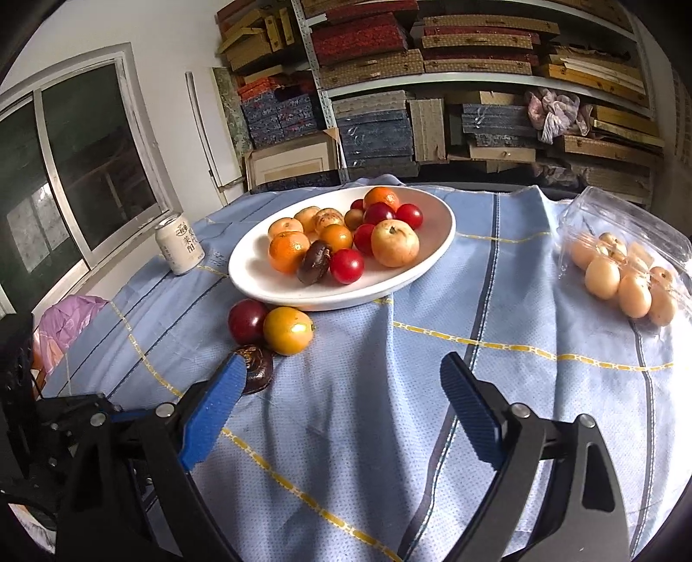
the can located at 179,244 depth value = 0.35 m.
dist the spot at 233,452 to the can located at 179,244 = 0.33 m.
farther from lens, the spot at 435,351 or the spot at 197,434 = The spot at 435,351.
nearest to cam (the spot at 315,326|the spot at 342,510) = The spot at 342,510.
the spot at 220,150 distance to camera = 1.38 m.
